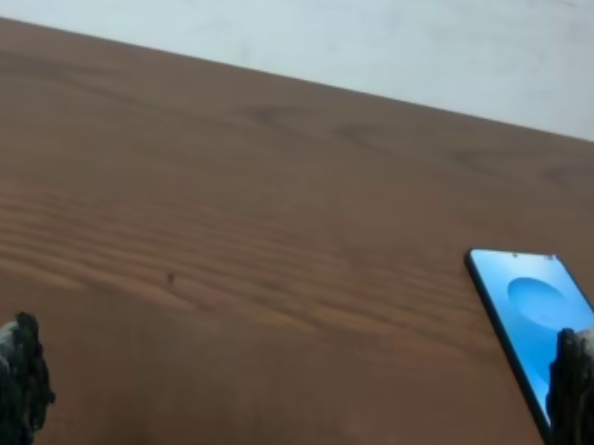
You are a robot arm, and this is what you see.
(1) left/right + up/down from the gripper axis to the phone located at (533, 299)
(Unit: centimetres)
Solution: right by 14.8 and down by 16.4
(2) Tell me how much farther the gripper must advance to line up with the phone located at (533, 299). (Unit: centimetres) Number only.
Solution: 22.0
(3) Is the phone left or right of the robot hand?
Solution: right
